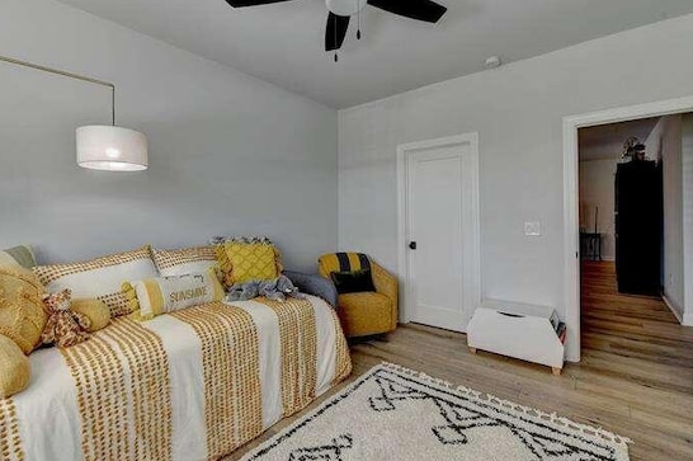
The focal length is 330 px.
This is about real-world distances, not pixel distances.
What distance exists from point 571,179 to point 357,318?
221 cm

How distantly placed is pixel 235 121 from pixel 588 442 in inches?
135

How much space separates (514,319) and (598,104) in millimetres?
1841

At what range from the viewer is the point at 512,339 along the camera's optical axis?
2.74 metres

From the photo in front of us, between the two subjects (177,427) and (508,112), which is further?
(508,112)

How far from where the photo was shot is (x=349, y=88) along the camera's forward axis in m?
3.51

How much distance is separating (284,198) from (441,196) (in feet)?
5.57

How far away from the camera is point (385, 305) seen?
3.32 meters

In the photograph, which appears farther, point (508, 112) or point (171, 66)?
point (508, 112)

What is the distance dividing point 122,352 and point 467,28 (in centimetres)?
295

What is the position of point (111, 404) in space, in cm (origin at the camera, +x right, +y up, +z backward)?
(-99, -72, -137)

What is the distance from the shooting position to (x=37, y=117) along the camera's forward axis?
77.6 inches

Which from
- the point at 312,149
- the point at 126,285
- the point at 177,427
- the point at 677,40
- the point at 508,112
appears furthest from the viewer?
the point at 312,149

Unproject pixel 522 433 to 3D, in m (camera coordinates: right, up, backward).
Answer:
(0.97, -1.12, -1.91)

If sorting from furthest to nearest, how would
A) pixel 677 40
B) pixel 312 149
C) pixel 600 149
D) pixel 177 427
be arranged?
pixel 600 149, pixel 312 149, pixel 677 40, pixel 177 427

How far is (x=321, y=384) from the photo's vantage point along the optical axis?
7.73 feet

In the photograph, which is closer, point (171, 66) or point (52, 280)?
point (52, 280)

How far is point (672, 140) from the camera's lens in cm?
420

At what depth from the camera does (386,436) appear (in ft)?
6.18

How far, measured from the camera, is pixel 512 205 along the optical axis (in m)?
3.13

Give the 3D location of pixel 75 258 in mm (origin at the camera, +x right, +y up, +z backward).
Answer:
(-1817, -184, -2148)

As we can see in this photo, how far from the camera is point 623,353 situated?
2955 mm

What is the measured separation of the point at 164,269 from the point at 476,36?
288 centimetres
